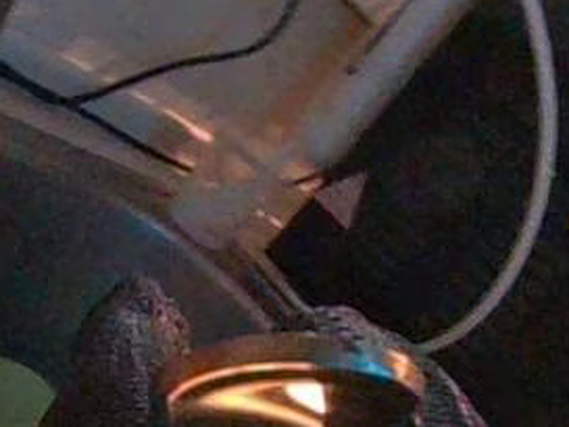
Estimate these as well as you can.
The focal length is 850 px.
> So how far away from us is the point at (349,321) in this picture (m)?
0.085 m
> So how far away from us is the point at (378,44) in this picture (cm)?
64.7 cm
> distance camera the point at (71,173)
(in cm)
52.7 cm
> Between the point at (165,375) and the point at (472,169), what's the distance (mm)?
524 mm
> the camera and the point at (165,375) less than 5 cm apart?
no
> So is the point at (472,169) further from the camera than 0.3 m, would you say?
yes
